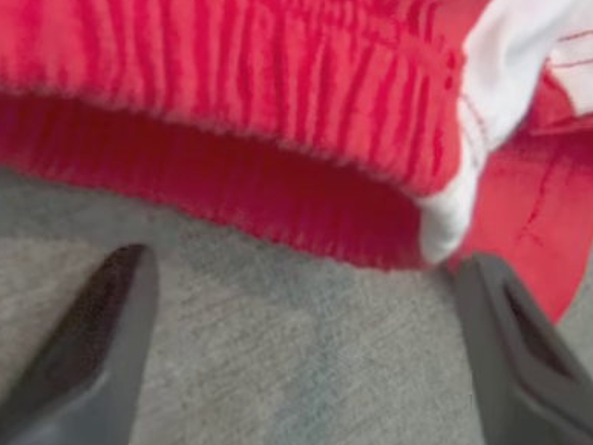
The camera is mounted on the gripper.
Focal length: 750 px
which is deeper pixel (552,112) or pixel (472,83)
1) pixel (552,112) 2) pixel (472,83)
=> 1) pixel (552,112)
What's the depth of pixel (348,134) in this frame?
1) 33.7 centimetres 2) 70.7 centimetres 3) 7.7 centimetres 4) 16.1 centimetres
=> 3) 7.7 centimetres
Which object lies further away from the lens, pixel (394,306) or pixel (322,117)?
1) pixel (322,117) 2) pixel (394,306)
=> 2) pixel (394,306)
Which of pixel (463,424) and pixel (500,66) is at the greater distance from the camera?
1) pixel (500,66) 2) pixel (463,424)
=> 2) pixel (463,424)
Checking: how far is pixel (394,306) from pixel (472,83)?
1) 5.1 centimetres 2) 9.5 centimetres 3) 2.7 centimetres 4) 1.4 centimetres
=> 1) 5.1 centimetres
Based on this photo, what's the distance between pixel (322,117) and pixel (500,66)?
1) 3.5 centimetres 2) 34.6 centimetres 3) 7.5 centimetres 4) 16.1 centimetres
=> 1) 3.5 centimetres
